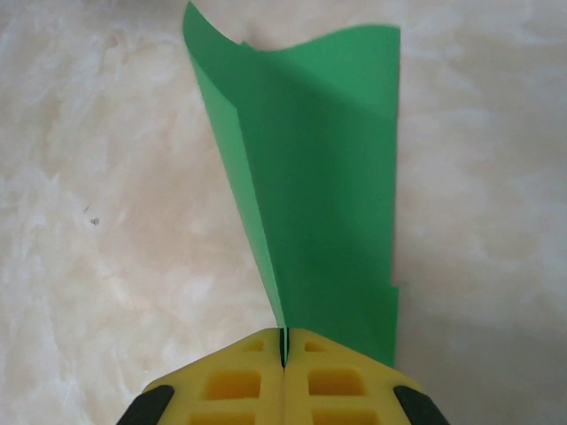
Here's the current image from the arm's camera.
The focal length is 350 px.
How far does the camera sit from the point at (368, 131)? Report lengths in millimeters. 122 mm.
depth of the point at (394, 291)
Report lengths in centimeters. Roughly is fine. 10 cm.
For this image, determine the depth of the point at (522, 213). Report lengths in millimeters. 98 mm.
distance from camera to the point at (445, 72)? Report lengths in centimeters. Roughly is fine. 12 cm.
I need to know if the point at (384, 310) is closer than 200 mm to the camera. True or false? True.
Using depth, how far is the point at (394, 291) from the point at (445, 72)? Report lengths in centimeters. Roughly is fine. 8 cm.
